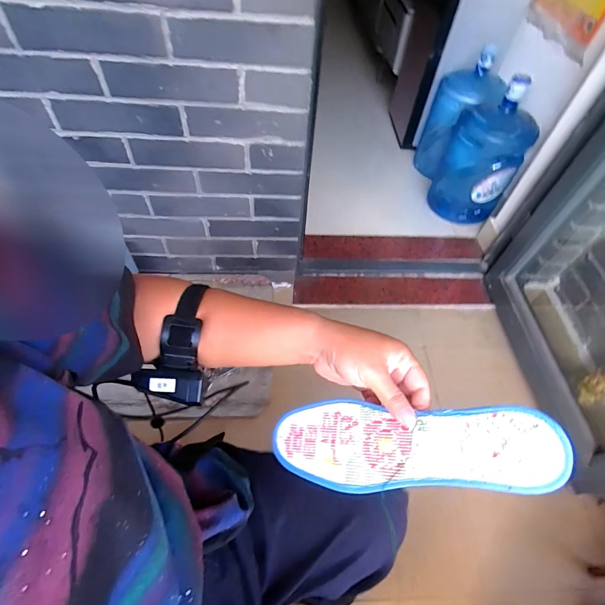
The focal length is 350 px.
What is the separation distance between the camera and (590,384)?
0.91 m

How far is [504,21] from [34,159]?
1.69 meters

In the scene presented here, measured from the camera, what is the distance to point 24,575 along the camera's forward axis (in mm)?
148

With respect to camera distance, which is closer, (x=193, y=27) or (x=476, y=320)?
(x=193, y=27)

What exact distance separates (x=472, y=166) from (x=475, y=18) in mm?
593

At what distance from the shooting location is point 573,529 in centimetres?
85.1

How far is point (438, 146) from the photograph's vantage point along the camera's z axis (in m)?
1.55

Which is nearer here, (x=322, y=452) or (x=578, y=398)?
(x=322, y=452)

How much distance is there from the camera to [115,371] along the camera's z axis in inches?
12.53

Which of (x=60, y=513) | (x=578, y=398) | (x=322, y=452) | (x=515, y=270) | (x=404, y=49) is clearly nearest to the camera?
(x=60, y=513)

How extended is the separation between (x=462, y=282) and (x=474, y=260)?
133 mm

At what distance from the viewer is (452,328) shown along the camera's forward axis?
3.904ft

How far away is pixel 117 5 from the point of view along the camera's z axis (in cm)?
51.8

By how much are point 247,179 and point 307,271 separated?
532 millimetres

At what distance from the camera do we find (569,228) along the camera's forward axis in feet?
3.19

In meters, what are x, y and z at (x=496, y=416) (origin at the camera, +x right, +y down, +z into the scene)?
(0.156, 0.092, 0.281)

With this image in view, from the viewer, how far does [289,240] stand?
3.117ft

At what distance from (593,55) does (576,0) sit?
0.28m

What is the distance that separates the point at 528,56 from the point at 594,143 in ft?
2.41

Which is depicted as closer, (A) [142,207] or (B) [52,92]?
(B) [52,92]

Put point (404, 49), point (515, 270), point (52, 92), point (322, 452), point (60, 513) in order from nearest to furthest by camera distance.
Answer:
point (60, 513) < point (322, 452) < point (52, 92) < point (515, 270) < point (404, 49)

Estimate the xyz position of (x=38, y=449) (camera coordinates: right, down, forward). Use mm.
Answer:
(-122, 68, 162)

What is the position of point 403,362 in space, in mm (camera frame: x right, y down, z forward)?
(96, 57, 334)
